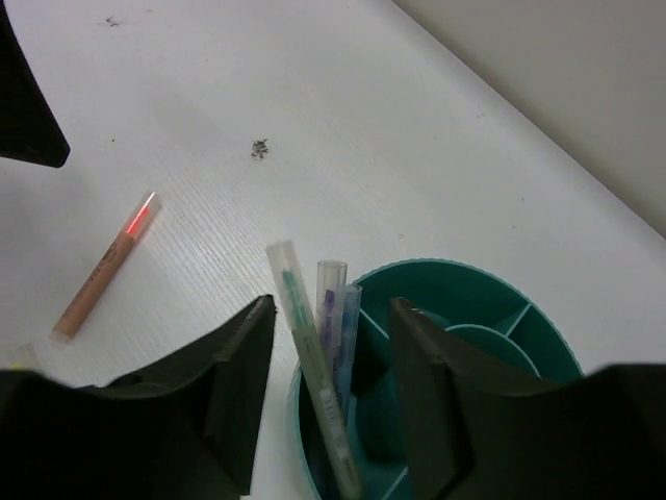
* **pixel (39, 240) depth beyond the teal cup at (463, 267):** 5.7 cm.
* **pixel (93, 157) depth beyond pixel (367, 336):** 10.8 cm.
* **pixel (107, 370) depth beyond pixel (263, 386):** 13.6 cm.
